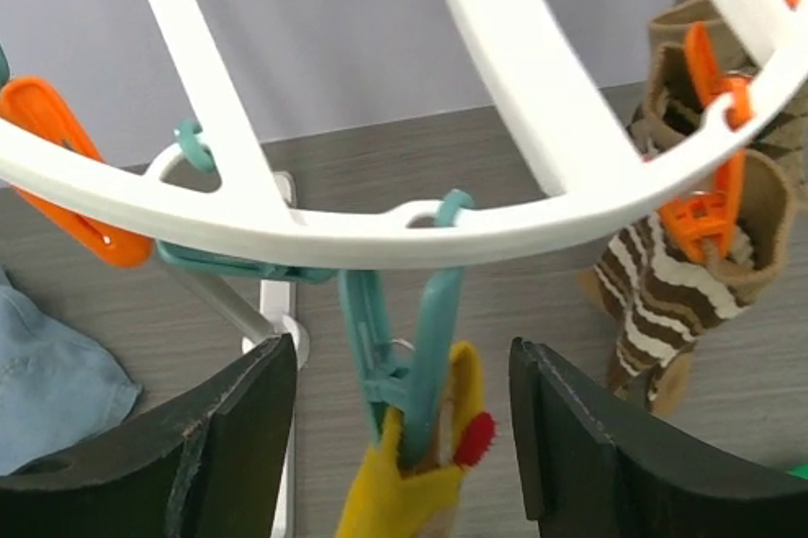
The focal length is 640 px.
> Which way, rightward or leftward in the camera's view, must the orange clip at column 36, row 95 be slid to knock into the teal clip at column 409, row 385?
Rightward.
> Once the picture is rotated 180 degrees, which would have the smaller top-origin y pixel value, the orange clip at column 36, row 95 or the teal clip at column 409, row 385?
The teal clip.
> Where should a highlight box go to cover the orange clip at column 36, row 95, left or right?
Left.
